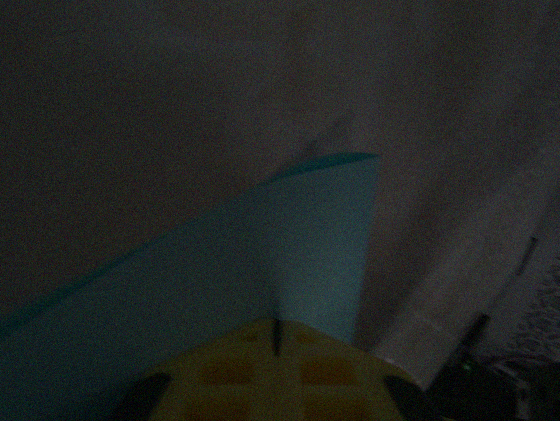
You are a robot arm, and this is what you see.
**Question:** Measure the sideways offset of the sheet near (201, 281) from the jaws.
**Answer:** Left by 15 millimetres.

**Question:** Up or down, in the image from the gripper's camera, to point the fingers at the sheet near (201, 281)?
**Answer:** Up.

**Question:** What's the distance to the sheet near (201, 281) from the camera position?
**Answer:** ~69 millimetres.

